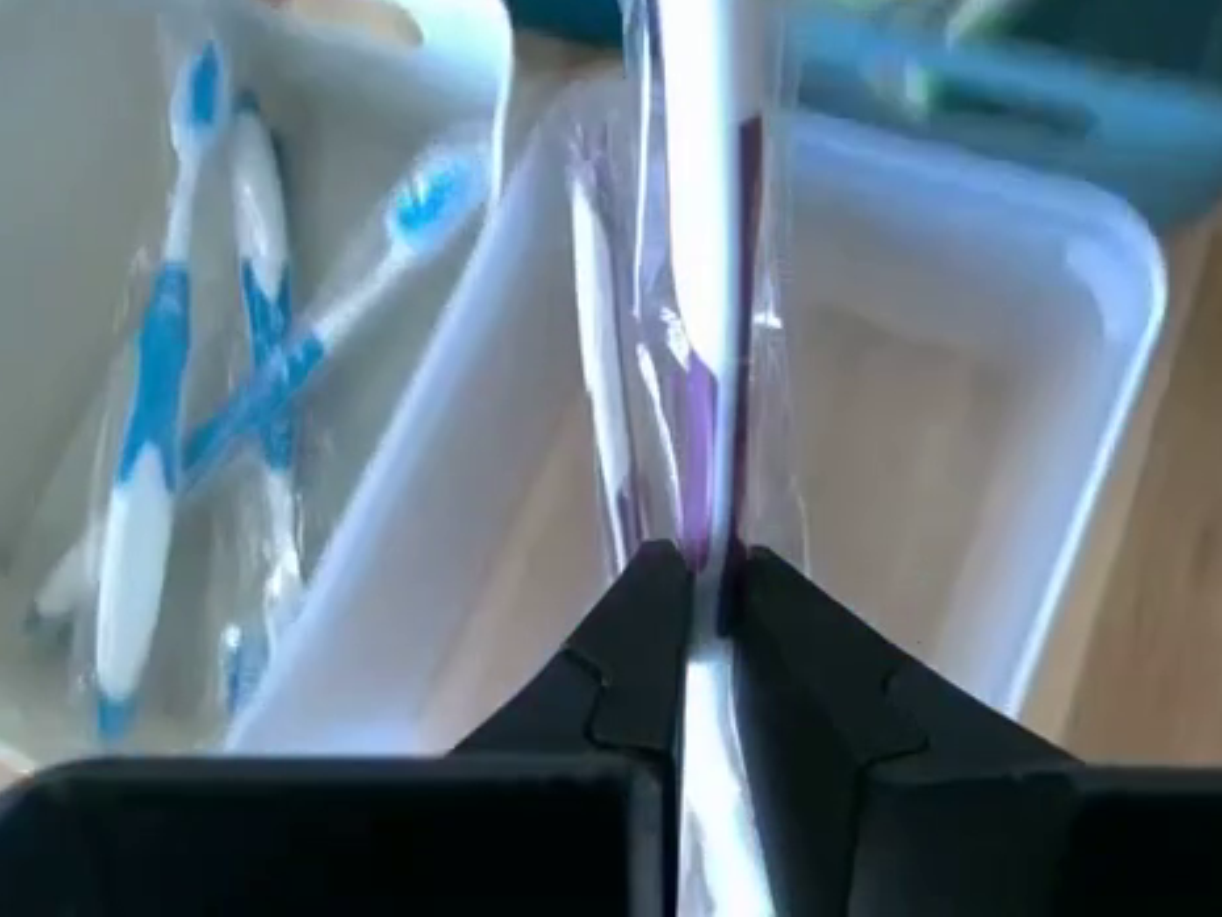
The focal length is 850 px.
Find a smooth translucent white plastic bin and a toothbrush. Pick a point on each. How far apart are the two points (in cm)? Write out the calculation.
Smooth translucent white plastic bin: at (976, 295), depth ≈ 20.4 cm
Toothbrush: at (145, 471), depth ≈ 20.5 cm
Difference in the image plane ≈ 20.5 cm
Depth difference = 20.5 - 20.4 = 0.1 cm
Straight-line distance = √(difference in the image plane² + depth difference²) = √(20.5² + 0.1²) = 20.5 cm
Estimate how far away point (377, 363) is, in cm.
22.3
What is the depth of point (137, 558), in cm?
20.0
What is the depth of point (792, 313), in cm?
22.6
